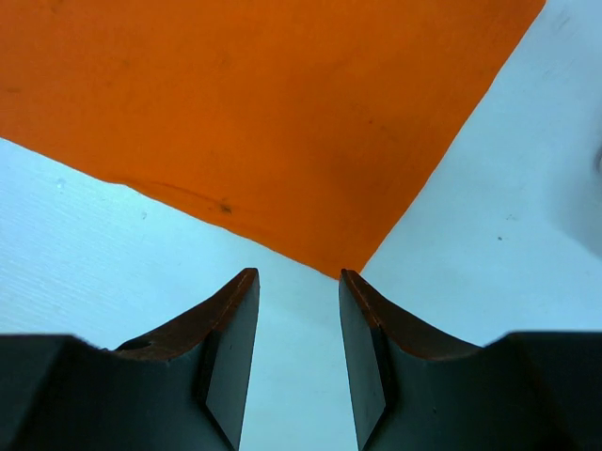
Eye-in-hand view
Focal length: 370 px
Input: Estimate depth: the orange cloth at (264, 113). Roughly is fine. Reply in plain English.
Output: Measured from the camera, the orange cloth at (264, 113) is 22 cm away.
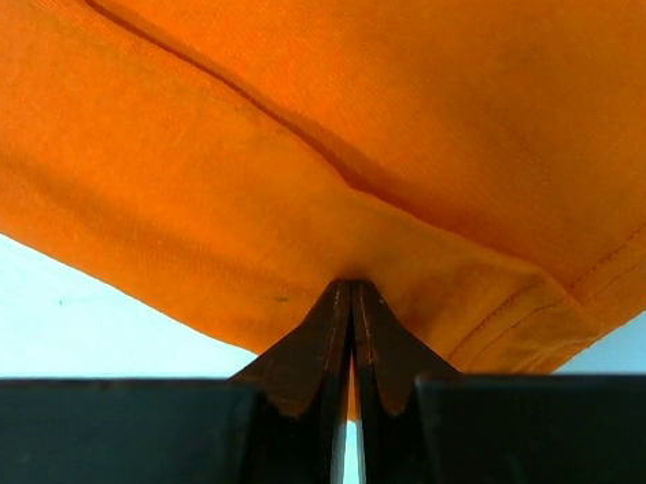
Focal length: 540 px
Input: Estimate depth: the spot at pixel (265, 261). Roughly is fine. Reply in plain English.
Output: Measured from the camera, the spot at pixel (265, 261) is 14 cm away.
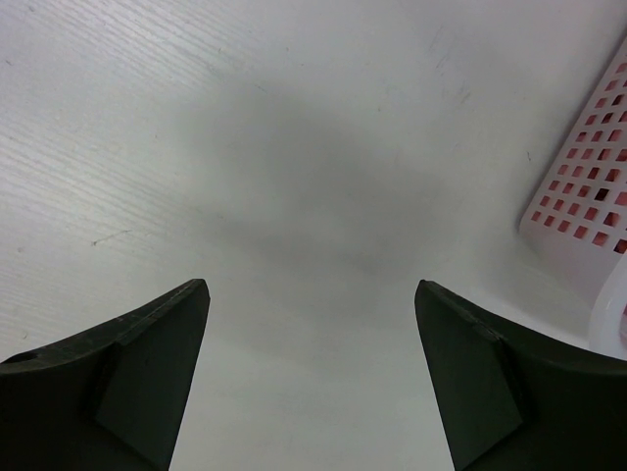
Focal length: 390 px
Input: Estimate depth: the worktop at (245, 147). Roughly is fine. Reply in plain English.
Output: Measured from the camera, the worktop at (245, 147) is 21 cm away.
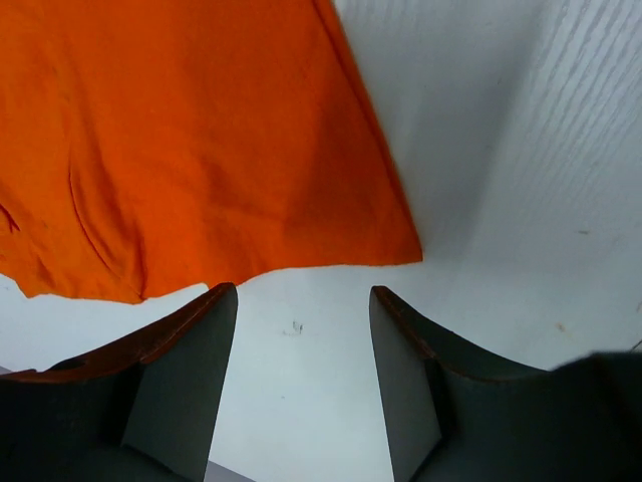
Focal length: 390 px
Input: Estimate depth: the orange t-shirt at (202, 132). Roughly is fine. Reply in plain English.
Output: Measured from the camera, the orange t-shirt at (202, 132) is 16 cm away.
